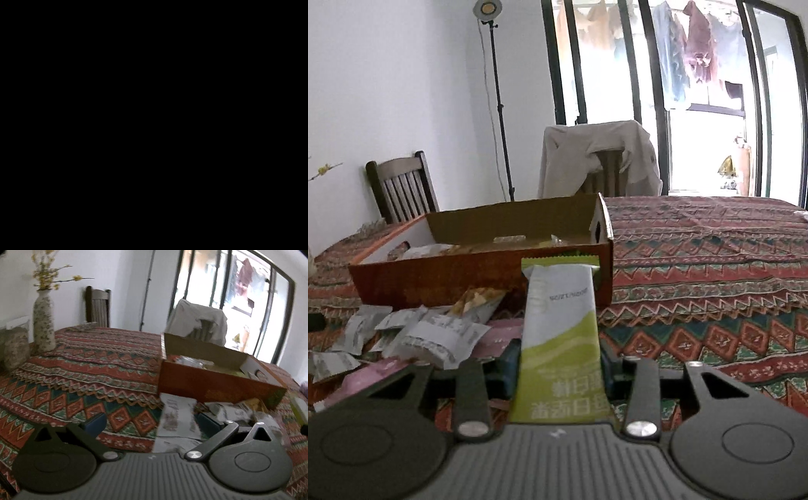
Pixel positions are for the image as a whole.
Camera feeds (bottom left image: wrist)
So how far away from us is the box @ (211, 384) in this picture? (Unit: cm) 23.8 centimetres
The spot at (134, 308) is how far from the spot at (78, 332)? (Unit: cm) 140.6 centimetres
Find the distance between the white snack packet @ (177, 415) and the camera. (Unit: cm) 20.2 centimetres
How far is the tall floral vase @ (43, 323) from the white snack packet @ (177, 415)? (Unit: cm) 41.8 centimetres
Hey, which is nearer the camera, the tall floral vase @ (43, 323) or the spot at (208, 304)? The tall floral vase @ (43, 323)
The spot at (167, 302) — depth? (Unit: cm) 175.9 centimetres
